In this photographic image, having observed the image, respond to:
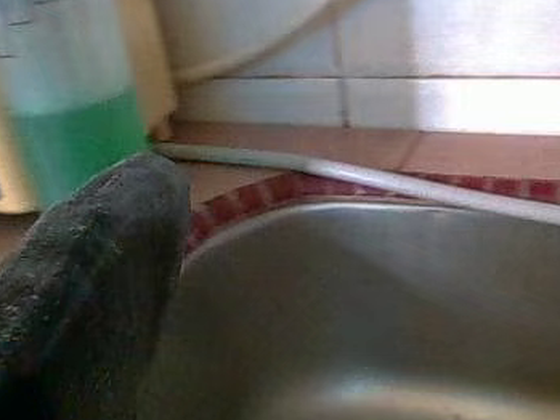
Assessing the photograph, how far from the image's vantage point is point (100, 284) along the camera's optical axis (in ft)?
0.227

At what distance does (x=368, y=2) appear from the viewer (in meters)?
0.400

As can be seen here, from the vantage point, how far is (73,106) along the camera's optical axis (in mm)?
300

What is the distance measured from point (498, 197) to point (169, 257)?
10.90 inches

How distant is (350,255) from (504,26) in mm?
167

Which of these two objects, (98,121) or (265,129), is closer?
(98,121)

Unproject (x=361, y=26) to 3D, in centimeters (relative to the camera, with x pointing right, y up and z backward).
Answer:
(5.4, 12.0, -40.9)

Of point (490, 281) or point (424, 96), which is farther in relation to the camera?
point (424, 96)

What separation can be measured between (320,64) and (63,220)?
378 millimetres

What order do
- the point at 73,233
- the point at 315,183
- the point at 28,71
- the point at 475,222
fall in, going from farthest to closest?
the point at 315,183
the point at 475,222
the point at 28,71
the point at 73,233

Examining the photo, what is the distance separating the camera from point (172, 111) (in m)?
0.503

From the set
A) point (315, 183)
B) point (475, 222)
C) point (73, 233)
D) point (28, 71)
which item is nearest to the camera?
point (73, 233)

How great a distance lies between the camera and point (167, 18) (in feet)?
1.542

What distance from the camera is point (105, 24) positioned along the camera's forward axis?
299mm

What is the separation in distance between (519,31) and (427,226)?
5.24 inches

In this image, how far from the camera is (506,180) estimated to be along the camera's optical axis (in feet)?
1.136

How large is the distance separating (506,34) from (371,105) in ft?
0.336

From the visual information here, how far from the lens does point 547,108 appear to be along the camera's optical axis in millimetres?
382

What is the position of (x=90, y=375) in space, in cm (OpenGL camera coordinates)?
(-1.9, -1.7, -6.9)

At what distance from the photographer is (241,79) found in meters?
0.466

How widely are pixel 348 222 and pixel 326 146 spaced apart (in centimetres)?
7.0

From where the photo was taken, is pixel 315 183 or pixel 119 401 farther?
pixel 315 183

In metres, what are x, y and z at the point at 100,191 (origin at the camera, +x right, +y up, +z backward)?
(-0.022, 0.002, -0.083)
